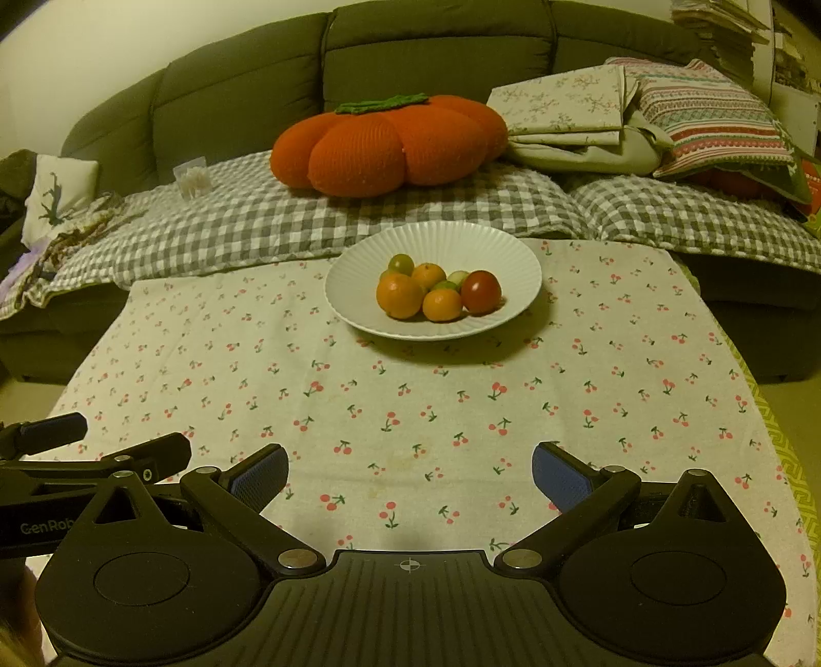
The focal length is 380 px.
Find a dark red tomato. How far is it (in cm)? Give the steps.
Position in the image: (480, 290)
Edges: (475, 271), (486, 313)
Size in the image = √((486 − 475)² + (313 − 271)²) = 43 px
Physical size ≈ 3.7 cm
Depth = focal length × physical size / size in the image = 380 × 3.7 / 43 = 32.7 cm
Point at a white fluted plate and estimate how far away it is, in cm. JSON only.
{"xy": [457, 246], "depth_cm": 42.7}
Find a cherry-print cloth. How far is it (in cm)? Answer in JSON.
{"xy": [411, 443], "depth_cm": 27.6}
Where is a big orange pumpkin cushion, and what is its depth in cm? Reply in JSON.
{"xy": [437, 140], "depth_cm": 42.4}
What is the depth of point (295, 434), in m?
0.29
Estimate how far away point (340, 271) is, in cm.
39.4
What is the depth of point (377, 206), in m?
0.48
